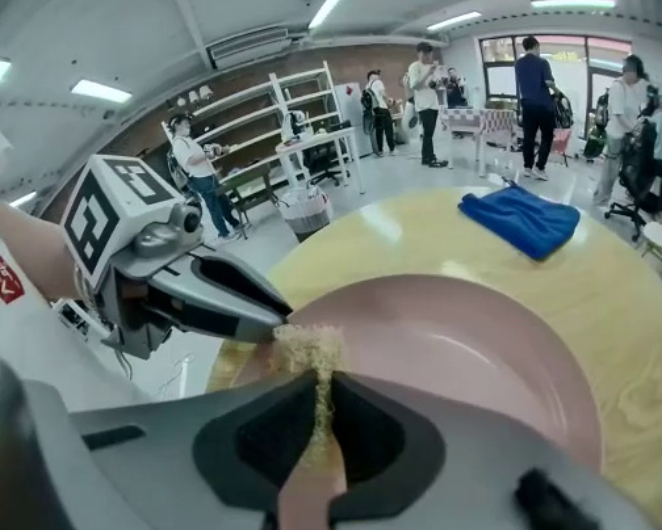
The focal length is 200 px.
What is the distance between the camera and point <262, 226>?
235.0 centimeters.
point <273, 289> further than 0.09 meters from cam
Yes.
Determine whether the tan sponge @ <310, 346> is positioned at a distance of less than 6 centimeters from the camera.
No.
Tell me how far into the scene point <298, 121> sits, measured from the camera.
226.8 centimeters.
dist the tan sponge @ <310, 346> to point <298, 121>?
292.1 centimeters.
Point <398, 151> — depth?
351.4 centimeters.
